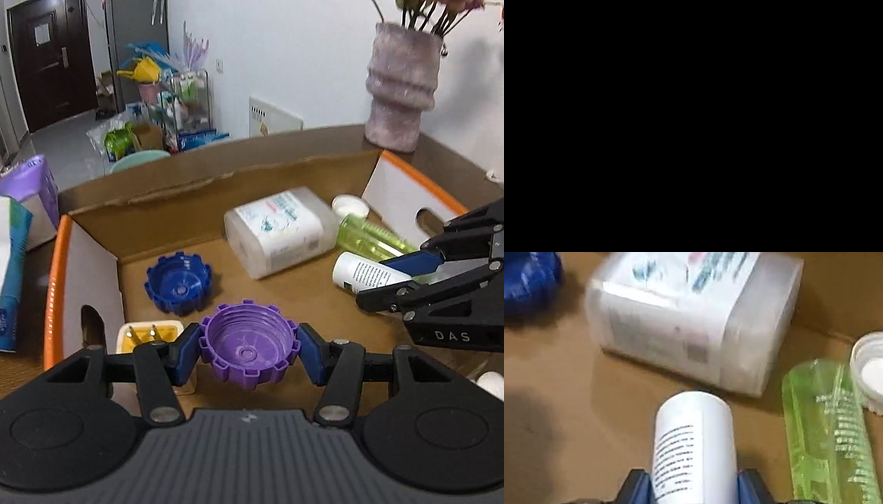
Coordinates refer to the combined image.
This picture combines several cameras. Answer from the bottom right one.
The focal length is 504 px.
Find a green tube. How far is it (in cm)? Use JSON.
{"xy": [831, 437], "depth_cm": 17.9}
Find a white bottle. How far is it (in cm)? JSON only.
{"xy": [693, 471], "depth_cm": 13.3}
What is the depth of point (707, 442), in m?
0.142
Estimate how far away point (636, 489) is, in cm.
12.1
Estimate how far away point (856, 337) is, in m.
0.246
